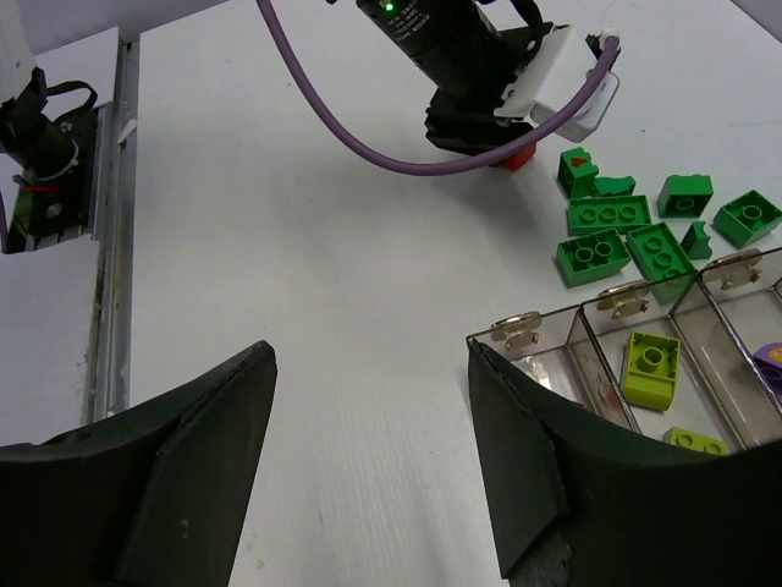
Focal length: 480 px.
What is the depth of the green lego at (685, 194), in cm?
41.0
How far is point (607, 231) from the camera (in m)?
0.388
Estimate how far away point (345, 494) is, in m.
0.353
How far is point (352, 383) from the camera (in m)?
0.393
